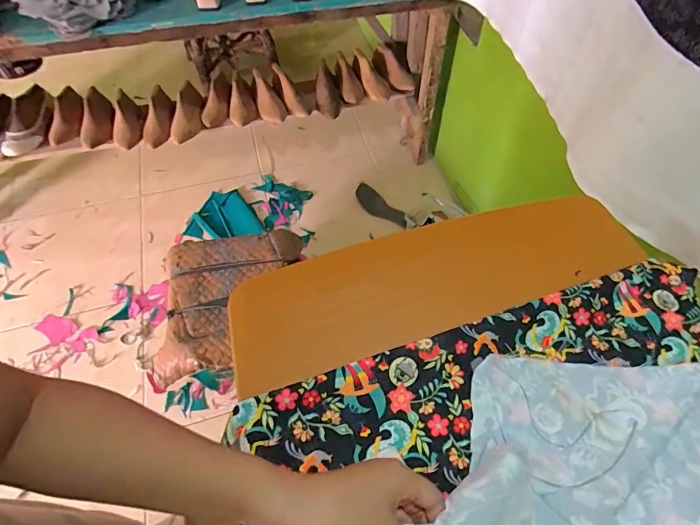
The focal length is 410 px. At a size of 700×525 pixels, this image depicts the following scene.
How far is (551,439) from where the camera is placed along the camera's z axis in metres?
0.358

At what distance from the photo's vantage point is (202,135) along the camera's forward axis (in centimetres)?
132.7

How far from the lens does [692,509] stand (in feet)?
1.064

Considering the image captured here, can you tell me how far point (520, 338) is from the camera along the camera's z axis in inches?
15.83

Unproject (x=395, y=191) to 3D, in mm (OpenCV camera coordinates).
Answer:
(158, -238, 1366)

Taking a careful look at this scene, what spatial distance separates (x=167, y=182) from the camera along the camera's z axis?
147.3cm

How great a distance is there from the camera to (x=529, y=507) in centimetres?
32.9

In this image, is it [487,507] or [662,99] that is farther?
[662,99]

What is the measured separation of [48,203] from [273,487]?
1549mm

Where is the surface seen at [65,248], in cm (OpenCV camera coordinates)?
(-86.8, -4.4, 137.1)

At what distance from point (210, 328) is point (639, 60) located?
2.895 ft

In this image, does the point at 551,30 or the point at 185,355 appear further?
the point at 185,355

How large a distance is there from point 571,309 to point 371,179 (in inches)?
40.97

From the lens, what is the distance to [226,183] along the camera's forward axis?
1499 millimetres

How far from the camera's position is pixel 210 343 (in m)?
0.883

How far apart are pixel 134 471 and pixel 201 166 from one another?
4.262ft

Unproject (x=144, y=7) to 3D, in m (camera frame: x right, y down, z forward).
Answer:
(-0.435, -0.545, 0.934)

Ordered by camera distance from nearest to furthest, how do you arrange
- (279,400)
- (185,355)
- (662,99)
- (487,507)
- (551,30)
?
(487,507) → (279,400) → (662,99) → (551,30) → (185,355)

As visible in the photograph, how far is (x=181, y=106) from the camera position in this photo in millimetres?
1341

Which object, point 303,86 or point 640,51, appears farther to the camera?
point 303,86

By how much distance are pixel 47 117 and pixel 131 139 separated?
0.240 m

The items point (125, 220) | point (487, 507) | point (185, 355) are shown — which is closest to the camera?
point (487, 507)

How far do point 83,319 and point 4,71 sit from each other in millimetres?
628
